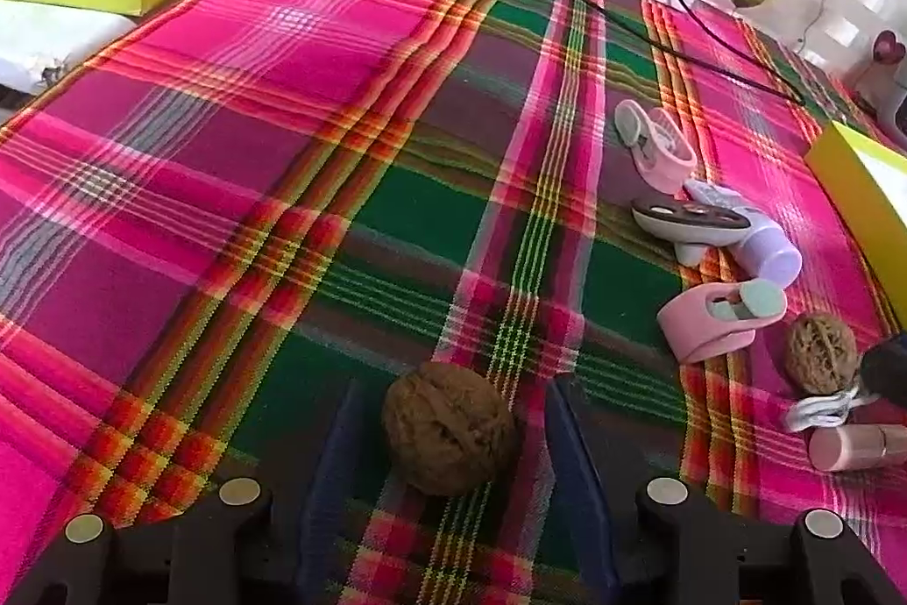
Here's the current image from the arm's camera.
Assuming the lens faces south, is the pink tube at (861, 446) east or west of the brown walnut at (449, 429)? west
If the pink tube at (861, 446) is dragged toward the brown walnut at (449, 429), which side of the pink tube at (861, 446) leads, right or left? left
